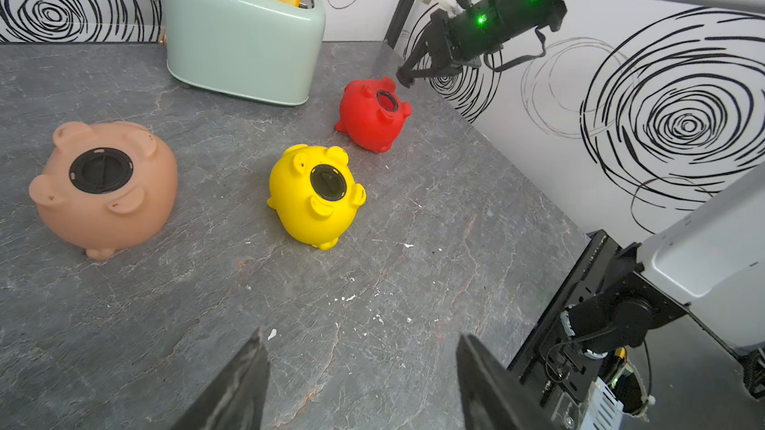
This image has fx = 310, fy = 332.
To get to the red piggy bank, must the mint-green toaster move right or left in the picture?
right
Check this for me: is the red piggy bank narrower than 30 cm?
yes
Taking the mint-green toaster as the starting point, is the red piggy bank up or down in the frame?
down
